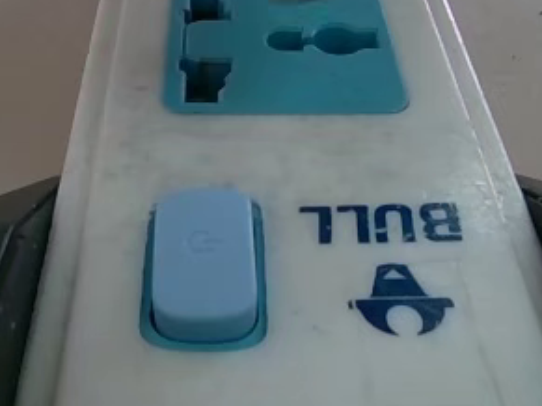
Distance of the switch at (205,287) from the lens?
That's 7.5 centimeters.

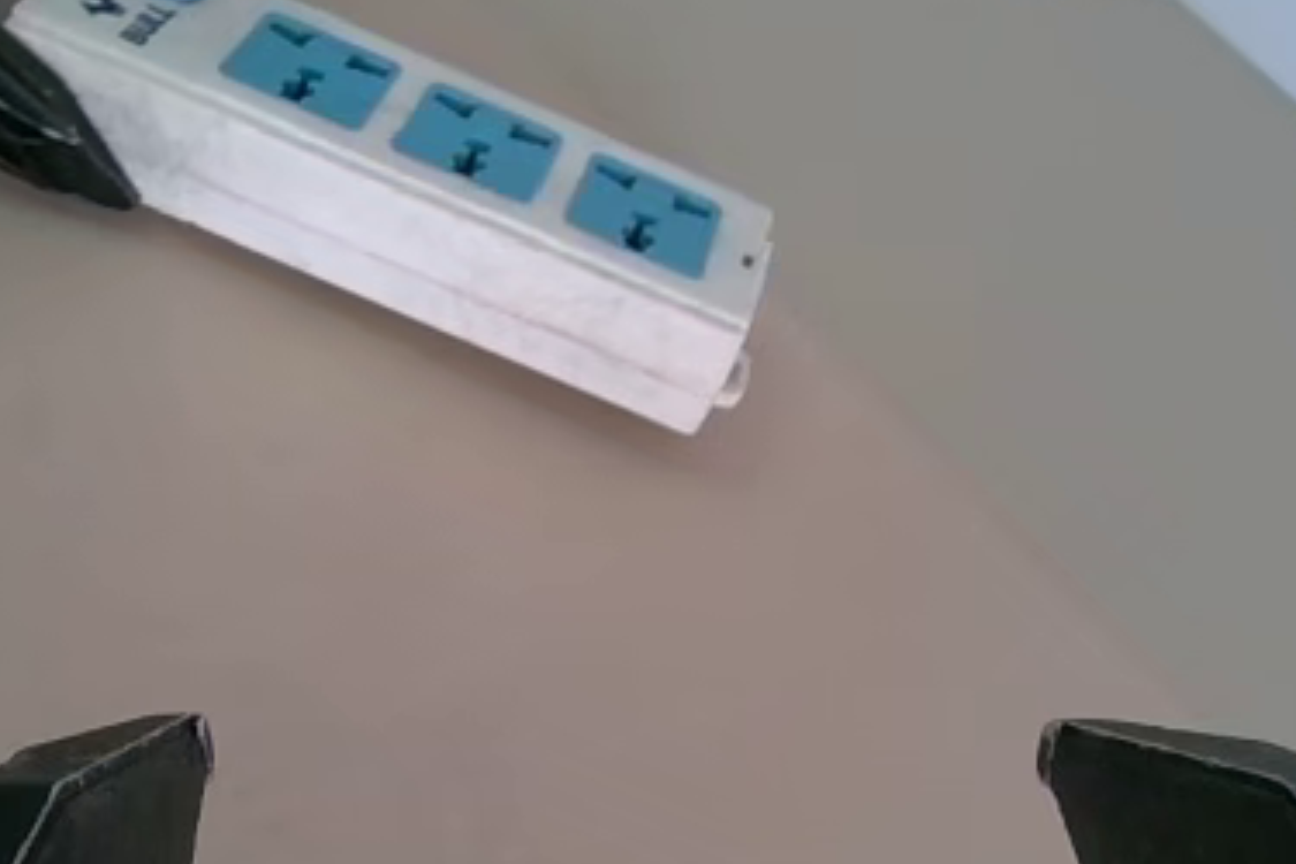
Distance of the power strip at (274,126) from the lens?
That's 30.8 centimeters.

